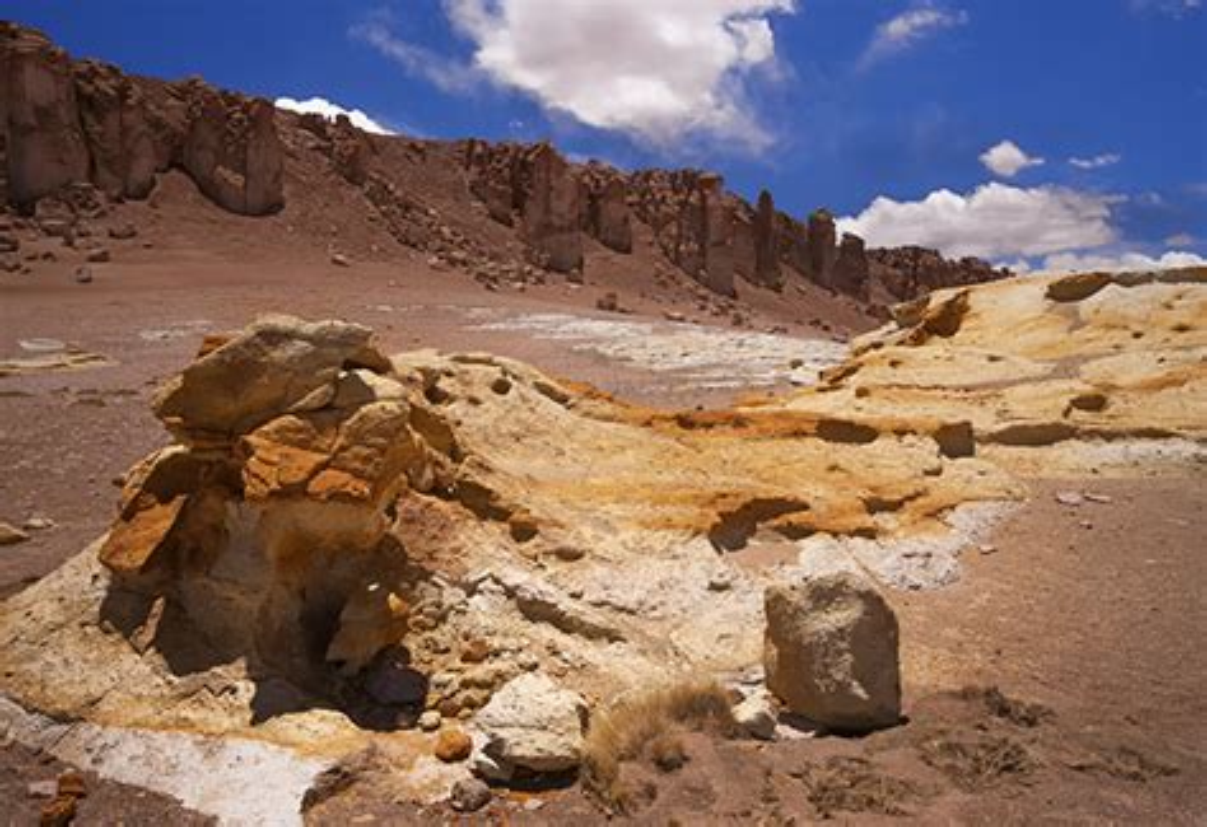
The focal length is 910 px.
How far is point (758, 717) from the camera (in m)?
5.520
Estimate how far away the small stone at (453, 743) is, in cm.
514.1
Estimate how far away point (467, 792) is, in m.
4.750
